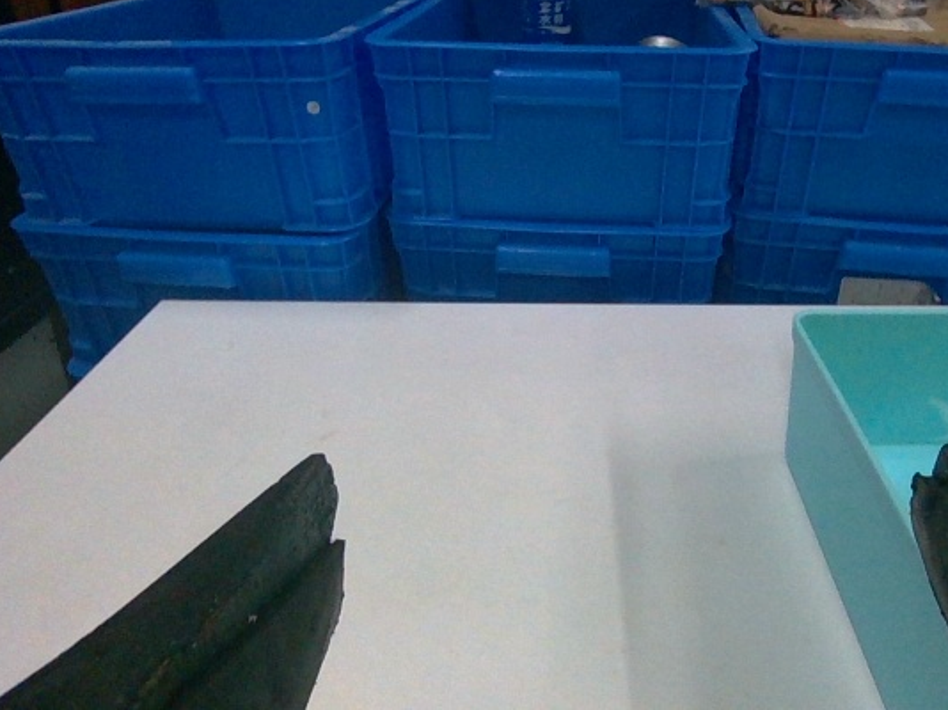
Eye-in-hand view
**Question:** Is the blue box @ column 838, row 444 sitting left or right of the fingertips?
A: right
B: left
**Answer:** A: right

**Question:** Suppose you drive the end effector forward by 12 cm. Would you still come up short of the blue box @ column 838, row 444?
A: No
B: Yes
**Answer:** B: Yes

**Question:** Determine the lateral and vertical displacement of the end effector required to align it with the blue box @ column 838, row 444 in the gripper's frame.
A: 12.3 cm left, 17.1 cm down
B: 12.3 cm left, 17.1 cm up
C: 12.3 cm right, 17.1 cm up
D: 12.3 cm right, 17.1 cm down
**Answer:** D: 12.3 cm right, 17.1 cm down

